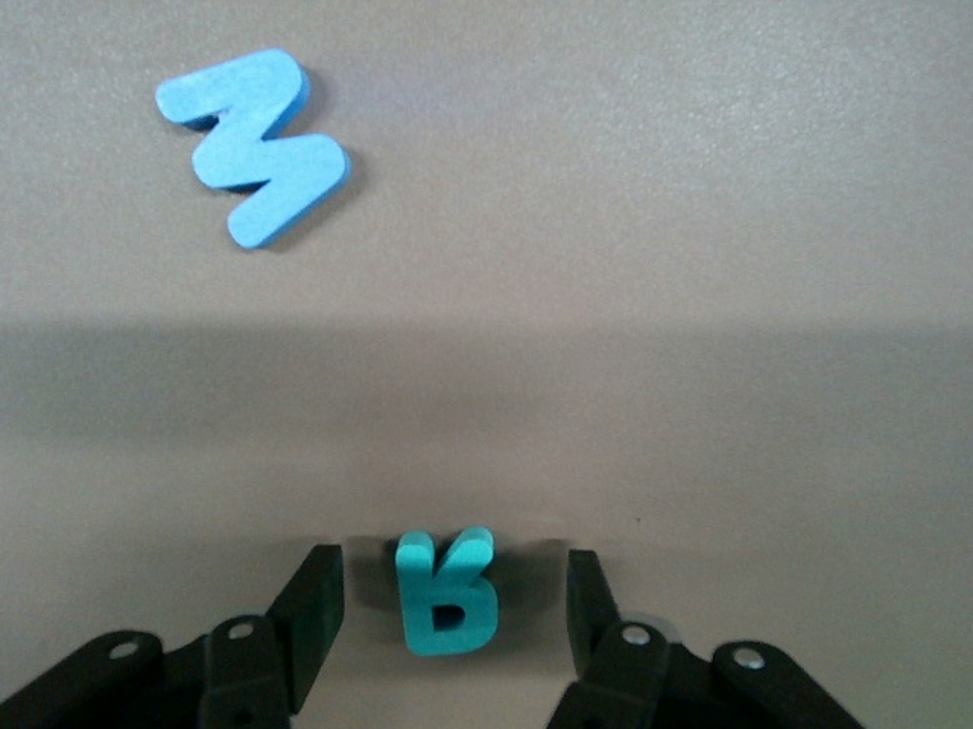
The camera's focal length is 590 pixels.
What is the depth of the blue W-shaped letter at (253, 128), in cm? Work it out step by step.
True size ≈ 3.5 cm
Edges: (218, 66), (302, 215)
Apparent size = √((302 − 218)² + (215 − 66)²) = 171 px
Distance = focal length × true size ÷ apparent size = 590 × 3.5 ÷ 171 = 12.1 cm
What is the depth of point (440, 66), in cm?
13.2
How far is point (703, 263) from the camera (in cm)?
14.4
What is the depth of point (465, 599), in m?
0.15
